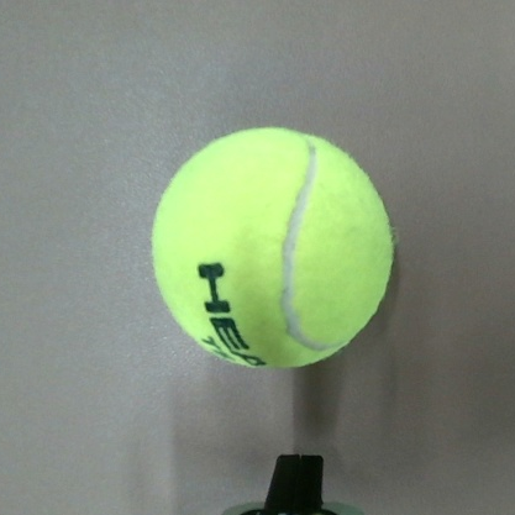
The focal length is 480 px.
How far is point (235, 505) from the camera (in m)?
0.168
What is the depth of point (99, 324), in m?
0.163
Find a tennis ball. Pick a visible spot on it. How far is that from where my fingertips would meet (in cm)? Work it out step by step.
Where the fingertips would meet: at (298, 482), depth ≈ 16.4 cm
Tennis ball: at (273, 241), depth ≈ 10.8 cm
Ahead = object depth − fingertip depth = 10.8 − 16.4 = -5.6 cm
Right of the fingertips ≈ -0.2 cm
Down from the fingertips ≈ -7.6 cm
Straight-line distance = √(ahead² + right² + down²) = √((-5.6)² + (-0.2)² + (-7.6)²) = 9.4 cm
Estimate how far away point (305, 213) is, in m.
0.110
